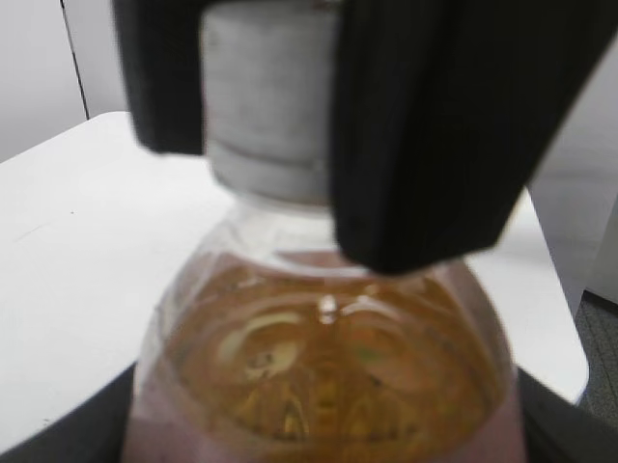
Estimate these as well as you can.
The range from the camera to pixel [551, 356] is 27.7 cm.
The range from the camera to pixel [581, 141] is 55.5 cm.
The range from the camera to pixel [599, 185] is 57.5 cm.
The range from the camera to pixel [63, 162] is 51.3 cm.
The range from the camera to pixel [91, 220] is 41.2 cm.
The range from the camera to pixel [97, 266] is 35.5 cm.
